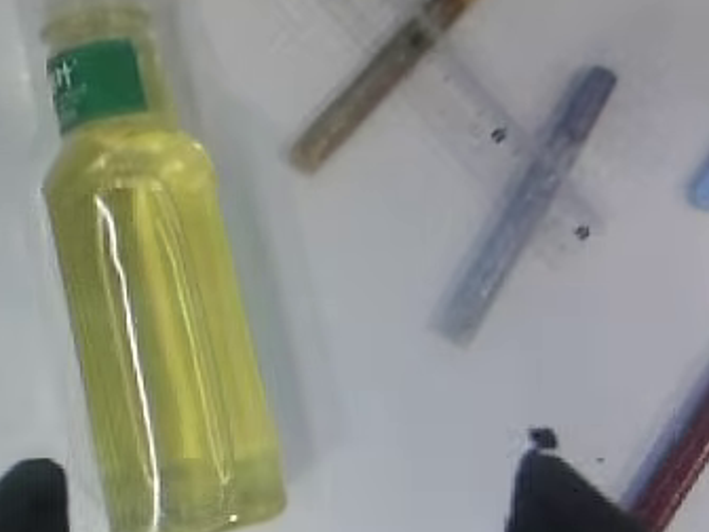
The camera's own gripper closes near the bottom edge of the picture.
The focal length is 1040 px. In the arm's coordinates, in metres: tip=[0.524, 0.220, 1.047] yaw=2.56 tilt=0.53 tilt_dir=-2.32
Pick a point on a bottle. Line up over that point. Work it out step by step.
Bottle: at (178, 406)
Spot straight below the gripper: (214, 453)
Gap right in the picture ≈ -0.012 m
Gap up in the picture ≈ 0.015 m
Picture right, in the arm's axes = (cos(yaw), sin(yaw)) = (cos(2.56), sin(2.56)) = (-0.836, 0.549)
Picture up, in the arm's axes = (-sin(yaw), cos(yaw)) = (-0.549, -0.836)
Move = gap right × picture right + gap up × picture up = -0.012 × (-0.836, 0.549) + 0.015 × (-0.549, -0.836) = (0.002, -0.019) m
Goal = tip + move = (0.524, 0.220) + (0.002, -0.019) = (0.526, 0.201) m
Distance to move = √(0.002² + (-0.019)²) = 0.019 m
Lined up already (within 0.02 m)? 0.019 < 0.02, so yes
